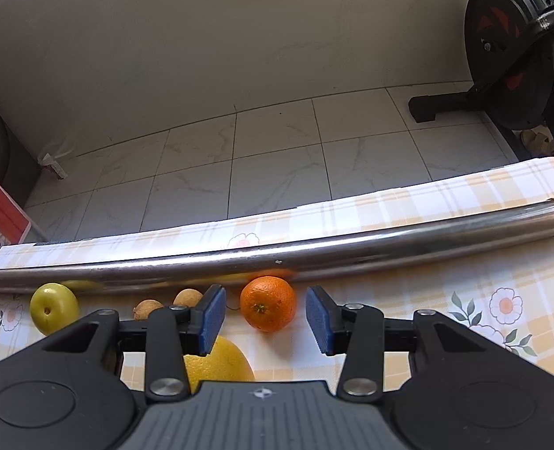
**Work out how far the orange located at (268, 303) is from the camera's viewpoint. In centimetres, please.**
Looks like 19.2 centimetres.

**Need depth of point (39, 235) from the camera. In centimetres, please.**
Somewhere near 89.9 centimetres.

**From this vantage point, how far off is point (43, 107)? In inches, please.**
It's about 44.0 inches away.

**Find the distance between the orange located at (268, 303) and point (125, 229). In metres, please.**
I'd say 0.954 metres.

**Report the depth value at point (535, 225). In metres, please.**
That's 0.187 metres.

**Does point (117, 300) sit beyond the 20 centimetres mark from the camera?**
yes

